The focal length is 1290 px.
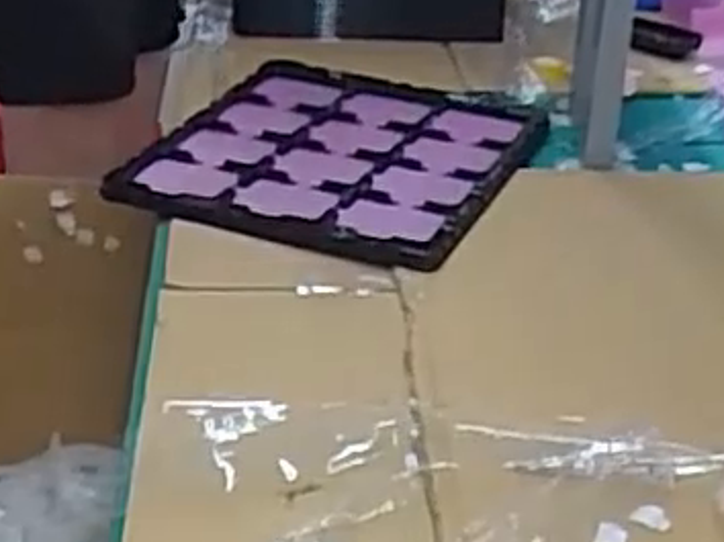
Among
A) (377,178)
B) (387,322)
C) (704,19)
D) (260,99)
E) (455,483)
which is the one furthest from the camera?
(704,19)

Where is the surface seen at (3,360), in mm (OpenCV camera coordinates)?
(-404, 101, 1462)

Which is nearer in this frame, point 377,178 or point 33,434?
point 377,178

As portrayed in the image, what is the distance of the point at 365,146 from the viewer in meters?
1.27

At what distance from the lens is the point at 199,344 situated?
3.321 feet

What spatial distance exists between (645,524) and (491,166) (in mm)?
499

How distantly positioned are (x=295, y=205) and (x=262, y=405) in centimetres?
33.3

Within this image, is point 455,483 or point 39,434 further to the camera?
point 39,434

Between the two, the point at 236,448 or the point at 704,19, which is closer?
the point at 236,448

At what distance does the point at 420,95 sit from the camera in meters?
1.40

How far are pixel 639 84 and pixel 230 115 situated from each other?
48.8cm

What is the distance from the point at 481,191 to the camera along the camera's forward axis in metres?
1.20

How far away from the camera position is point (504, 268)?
3.592ft

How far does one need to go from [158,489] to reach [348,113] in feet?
2.01

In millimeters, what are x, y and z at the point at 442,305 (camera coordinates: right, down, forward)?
(65, 28, 1034)

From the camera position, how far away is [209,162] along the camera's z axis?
123.4 cm

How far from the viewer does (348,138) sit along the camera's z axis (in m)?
1.28

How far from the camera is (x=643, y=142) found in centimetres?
131.2

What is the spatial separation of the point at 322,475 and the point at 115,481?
61.5 cm

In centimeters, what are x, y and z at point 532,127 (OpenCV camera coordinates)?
(17.3, -14.5, 130.4)

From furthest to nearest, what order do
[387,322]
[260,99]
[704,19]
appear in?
[704,19] → [260,99] → [387,322]

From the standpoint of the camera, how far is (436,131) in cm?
130.4

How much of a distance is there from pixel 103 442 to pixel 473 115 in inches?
21.84
